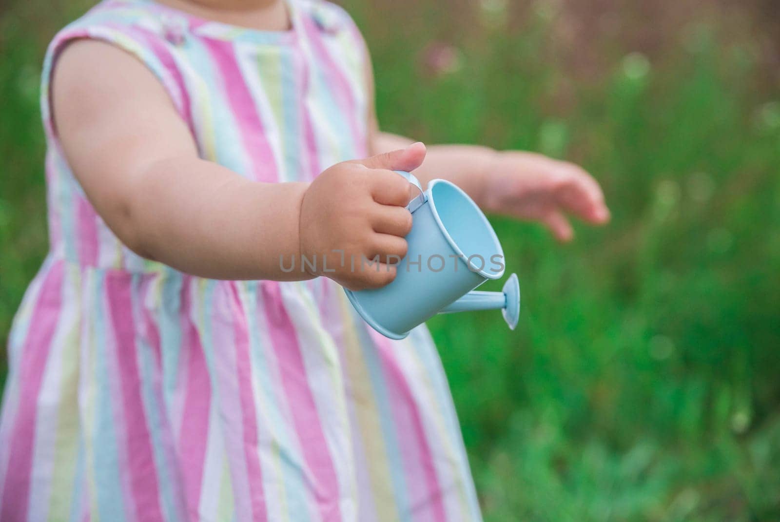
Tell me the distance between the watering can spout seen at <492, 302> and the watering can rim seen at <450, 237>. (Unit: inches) About 2.7 in
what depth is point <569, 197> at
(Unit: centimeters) About 75.5 cm
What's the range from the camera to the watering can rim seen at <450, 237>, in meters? About 0.513 m
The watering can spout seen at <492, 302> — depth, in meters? About 0.570 m
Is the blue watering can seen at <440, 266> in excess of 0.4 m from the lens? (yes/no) Yes
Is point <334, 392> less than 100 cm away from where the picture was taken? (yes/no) Yes
